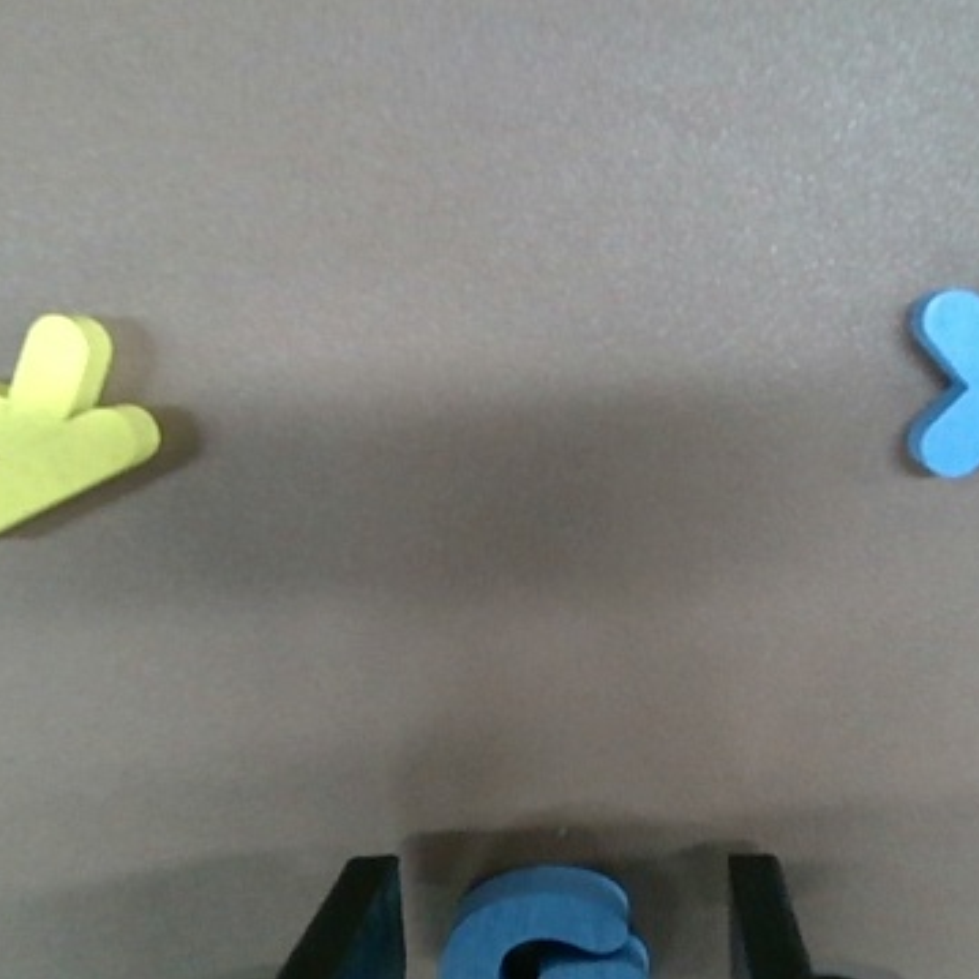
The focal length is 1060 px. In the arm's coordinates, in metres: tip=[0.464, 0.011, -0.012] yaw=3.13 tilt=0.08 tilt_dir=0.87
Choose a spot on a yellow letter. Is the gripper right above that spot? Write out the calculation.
Yellow letter: pixel (34, 432)
Spot straight below the gripper: (560, 909)
Gap right in the picture ≈ -0.068 m
Gap up in the picture ≈ 0.076 m
Picture right, in the arm's axes = (cos(yaw), sin(yaw)) = (cos(3.13), sin(3.13)) = (-1.000, 0.012)
Picture up, in the arm's axes = (-sin(yaw), cos(yaw)) = (-0.012, -1.000)
Move = gap right × picture right + gap up × picture up = -0.068 × (-1.000, 0.012) + 0.076 × (-0.012, -1.000) = (0.067, -0.077) m
Target = tip + move = (0.464, 0.011) + (0.067, -0.077) = (0.531, -0.066) m
Length of the move = √(0.067² + (-0.077)²) = 0.102 m
Lined up (within 0.02 m)? 0.102 ≥ 0.02, so no
